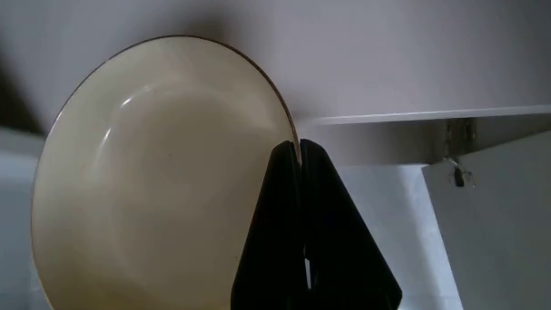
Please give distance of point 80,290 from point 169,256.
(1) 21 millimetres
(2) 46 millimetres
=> 2
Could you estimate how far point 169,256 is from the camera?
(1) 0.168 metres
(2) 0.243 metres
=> 1
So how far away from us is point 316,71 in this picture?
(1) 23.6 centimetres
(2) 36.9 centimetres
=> 1
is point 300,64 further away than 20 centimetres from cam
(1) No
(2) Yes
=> 2
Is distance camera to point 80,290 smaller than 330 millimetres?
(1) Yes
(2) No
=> 1
